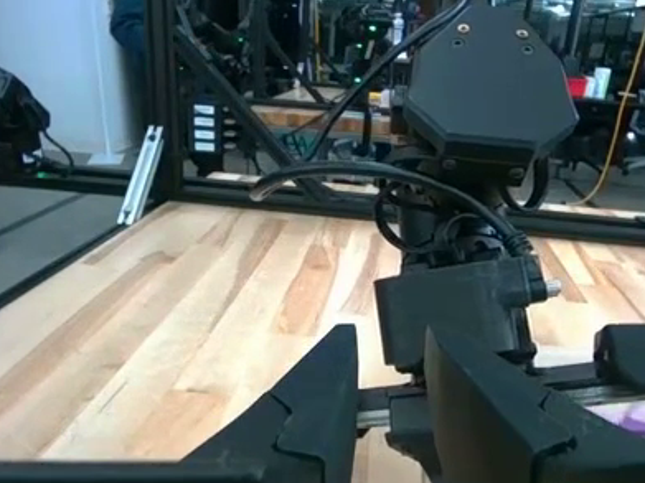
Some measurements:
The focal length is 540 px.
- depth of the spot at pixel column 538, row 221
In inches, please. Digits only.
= 29.2
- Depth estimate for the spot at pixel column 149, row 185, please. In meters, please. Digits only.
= 0.741
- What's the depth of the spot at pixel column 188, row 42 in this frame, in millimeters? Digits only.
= 722
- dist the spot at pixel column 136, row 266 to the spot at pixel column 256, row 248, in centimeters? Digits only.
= 13.7
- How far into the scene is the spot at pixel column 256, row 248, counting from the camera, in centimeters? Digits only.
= 64.3
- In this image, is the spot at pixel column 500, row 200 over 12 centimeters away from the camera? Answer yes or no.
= Yes.
